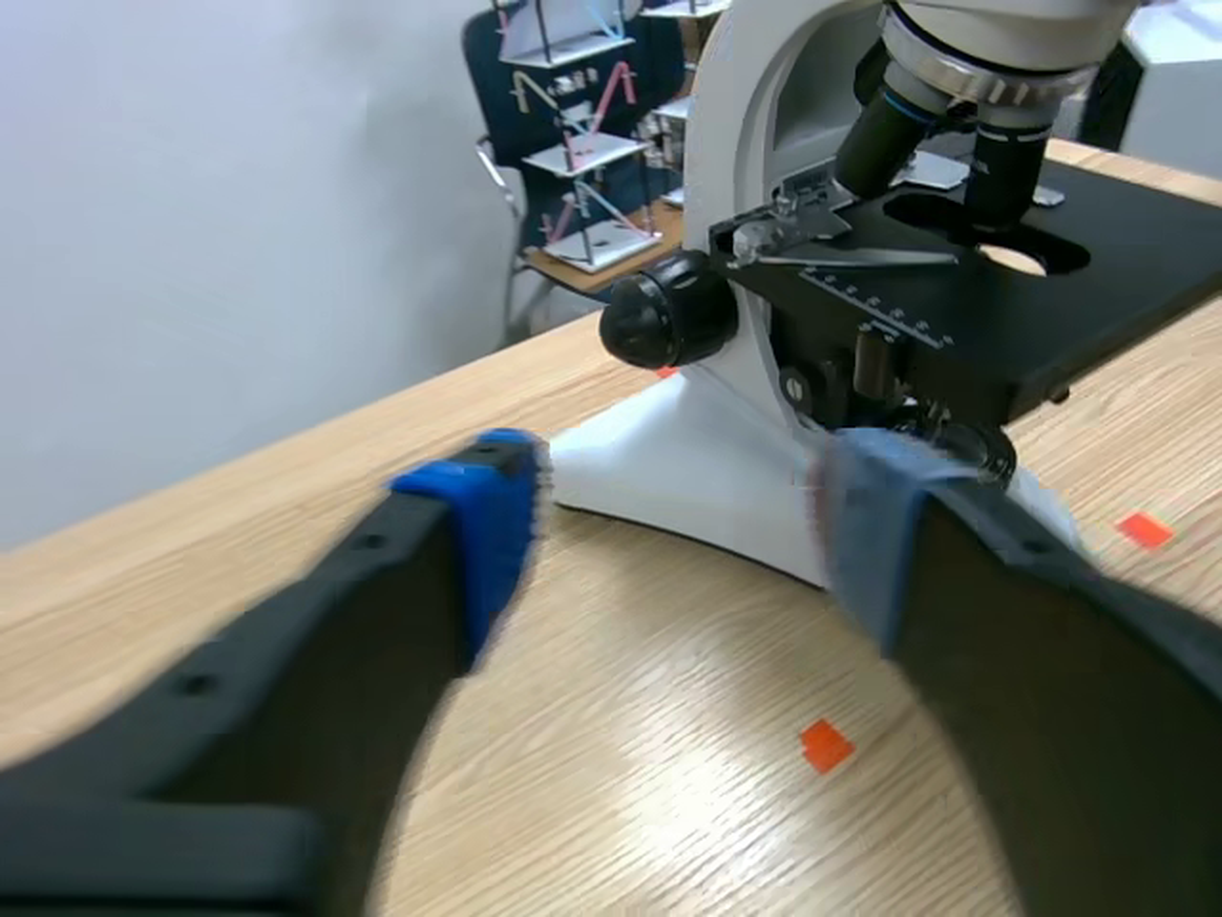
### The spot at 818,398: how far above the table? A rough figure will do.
around 11cm

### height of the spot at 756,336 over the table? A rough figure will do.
around 12cm

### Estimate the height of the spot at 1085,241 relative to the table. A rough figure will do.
around 19cm

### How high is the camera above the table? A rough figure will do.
around 31cm

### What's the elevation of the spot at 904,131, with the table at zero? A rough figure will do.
around 23cm

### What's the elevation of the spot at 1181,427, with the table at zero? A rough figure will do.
around 0cm

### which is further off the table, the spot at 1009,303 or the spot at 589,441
the spot at 1009,303

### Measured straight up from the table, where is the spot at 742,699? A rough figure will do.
around 0cm

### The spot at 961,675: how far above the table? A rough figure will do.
around 22cm

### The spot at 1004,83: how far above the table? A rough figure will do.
around 24cm

